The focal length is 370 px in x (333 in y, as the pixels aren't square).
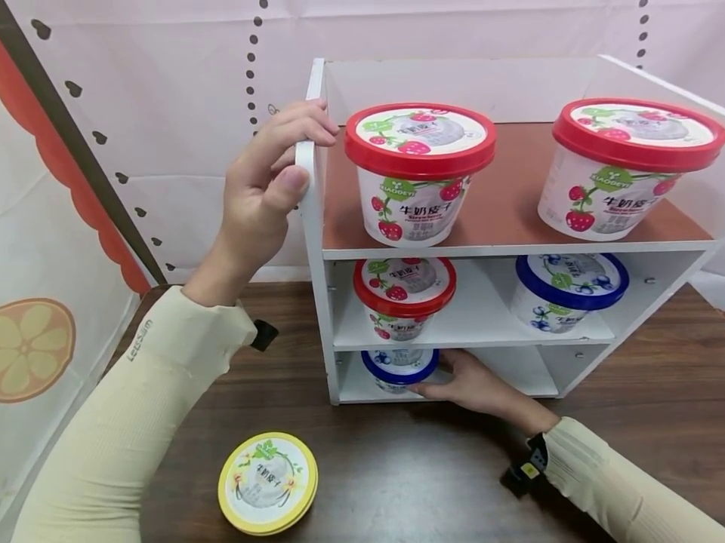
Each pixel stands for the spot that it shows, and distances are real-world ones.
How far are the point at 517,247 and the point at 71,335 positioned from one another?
0.560 m

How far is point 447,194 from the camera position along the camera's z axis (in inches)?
9.25

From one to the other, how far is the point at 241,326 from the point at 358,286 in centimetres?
11.2

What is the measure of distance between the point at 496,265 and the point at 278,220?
1.062 ft

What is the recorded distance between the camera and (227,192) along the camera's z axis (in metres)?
0.265

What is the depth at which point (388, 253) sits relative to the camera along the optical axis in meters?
0.280

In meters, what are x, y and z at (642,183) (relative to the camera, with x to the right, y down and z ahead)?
(0.178, -0.063, 0.238)

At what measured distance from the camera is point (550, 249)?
0.939ft

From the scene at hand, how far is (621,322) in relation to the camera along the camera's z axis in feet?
1.260

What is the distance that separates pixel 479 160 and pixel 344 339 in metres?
0.241

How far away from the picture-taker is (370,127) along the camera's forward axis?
0.241 metres

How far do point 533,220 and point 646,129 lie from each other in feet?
0.307

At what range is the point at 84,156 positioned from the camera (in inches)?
19.05

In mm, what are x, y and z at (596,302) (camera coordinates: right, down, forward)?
(217, 32, 345)

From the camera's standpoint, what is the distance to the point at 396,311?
34.9 centimetres

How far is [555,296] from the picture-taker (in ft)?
1.139

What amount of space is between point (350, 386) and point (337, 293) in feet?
0.536

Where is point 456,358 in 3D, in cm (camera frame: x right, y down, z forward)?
(11.7, 12.0, 45.8)
